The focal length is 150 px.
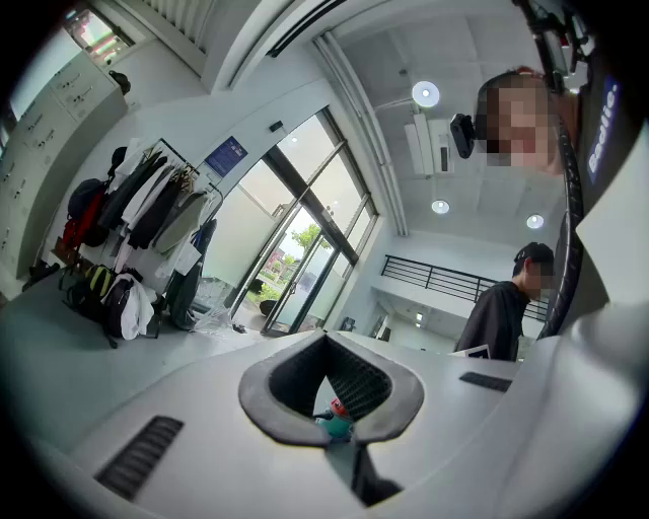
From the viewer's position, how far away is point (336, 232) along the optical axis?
3663 millimetres

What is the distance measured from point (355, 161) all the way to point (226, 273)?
4.146 meters

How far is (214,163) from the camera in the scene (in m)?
1.378

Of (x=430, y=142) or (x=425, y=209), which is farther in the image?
(x=425, y=209)

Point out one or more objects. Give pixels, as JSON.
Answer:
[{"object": "vacuum cleaner", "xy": [336, 418]}]

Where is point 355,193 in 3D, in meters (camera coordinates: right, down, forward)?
(0.892, -1.898, 4.260)

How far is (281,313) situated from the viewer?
9.782 ft

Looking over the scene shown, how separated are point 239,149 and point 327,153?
2205 mm

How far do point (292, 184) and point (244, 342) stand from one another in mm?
2720

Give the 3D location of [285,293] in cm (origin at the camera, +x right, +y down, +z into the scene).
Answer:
(-78.3, 71.2, 294.8)

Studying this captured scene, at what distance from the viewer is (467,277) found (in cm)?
389.6

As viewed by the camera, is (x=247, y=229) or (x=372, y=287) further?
(x=372, y=287)

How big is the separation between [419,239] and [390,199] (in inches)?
83.02

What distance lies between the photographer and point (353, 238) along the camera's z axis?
179.08 inches

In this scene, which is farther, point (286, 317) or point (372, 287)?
point (372, 287)

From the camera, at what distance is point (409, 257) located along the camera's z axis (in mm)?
5282

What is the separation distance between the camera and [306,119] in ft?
6.889

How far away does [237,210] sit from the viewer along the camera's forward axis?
79.46 inches
